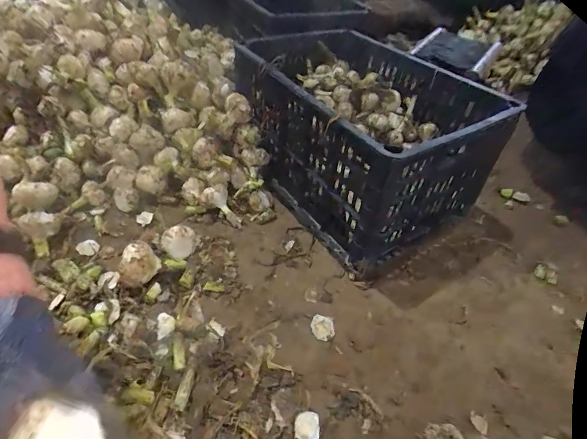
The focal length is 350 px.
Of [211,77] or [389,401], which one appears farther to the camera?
[211,77]

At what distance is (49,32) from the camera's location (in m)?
0.680

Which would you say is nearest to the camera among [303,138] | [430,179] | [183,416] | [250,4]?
[183,416]

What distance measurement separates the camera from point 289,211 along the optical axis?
67.5cm

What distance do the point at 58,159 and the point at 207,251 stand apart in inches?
13.68

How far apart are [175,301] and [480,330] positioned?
1.496 feet

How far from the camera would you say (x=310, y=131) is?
21.95 inches

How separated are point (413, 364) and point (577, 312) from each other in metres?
0.293

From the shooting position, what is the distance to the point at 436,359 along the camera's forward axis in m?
0.487

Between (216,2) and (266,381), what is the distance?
1.167 meters

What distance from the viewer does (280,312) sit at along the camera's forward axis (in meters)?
0.524

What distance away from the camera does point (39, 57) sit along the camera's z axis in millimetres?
678

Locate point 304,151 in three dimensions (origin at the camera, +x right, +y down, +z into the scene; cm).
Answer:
(1.9, -11.6, 59.8)

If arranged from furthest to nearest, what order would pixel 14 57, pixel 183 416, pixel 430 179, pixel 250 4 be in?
1. pixel 250 4
2. pixel 14 57
3. pixel 430 179
4. pixel 183 416

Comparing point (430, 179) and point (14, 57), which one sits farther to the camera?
point (14, 57)

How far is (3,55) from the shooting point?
2.286ft

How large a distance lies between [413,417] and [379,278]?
0.200 meters

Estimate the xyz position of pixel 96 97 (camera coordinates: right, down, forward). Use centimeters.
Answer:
(-39.1, -24.2, 69.6)

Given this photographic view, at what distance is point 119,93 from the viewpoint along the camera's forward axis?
0.722 meters

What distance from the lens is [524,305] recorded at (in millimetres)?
561

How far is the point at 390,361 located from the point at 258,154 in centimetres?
41.5

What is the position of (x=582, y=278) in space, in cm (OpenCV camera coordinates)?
(48.2, 9.9, 58.7)

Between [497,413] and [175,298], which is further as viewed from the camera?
[175,298]
